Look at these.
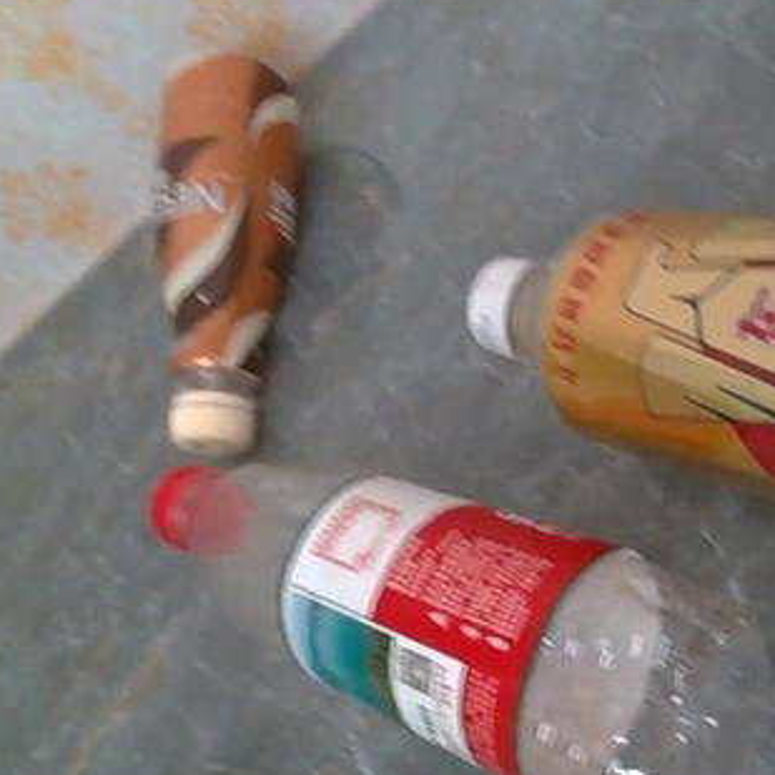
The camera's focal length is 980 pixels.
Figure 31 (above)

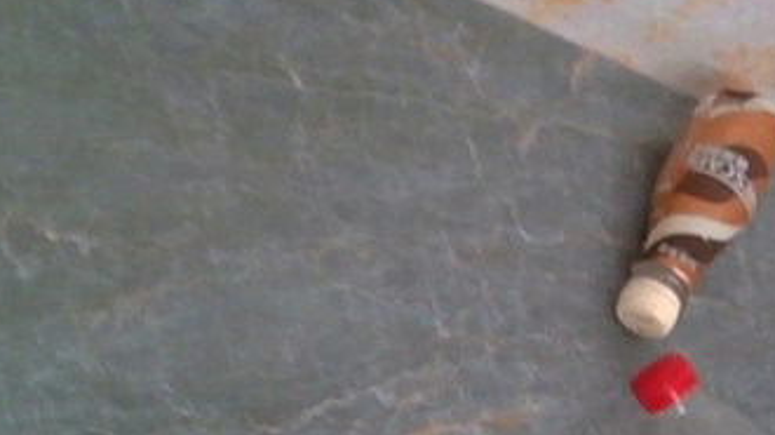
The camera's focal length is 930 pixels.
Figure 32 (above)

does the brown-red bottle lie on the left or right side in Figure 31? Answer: Left.
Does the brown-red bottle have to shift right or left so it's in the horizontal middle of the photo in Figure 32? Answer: Left.
